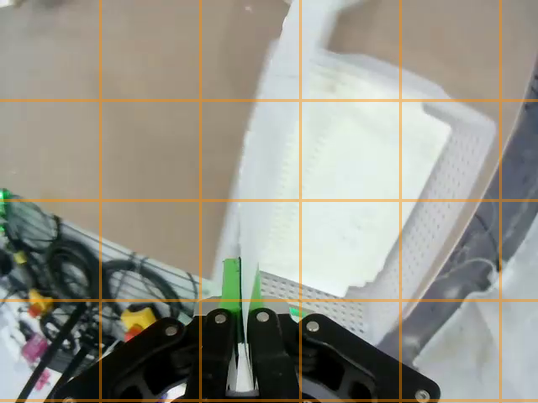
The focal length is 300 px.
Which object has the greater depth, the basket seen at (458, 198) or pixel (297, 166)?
pixel (297, 166)
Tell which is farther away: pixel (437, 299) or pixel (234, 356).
pixel (437, 299)
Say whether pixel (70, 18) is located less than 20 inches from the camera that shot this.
yes
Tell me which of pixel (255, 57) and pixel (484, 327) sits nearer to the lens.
pixel (255, 57)
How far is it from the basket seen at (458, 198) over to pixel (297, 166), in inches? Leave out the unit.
6.7
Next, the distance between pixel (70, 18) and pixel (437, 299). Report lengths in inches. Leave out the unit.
67.2
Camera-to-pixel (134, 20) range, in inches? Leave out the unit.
11.4
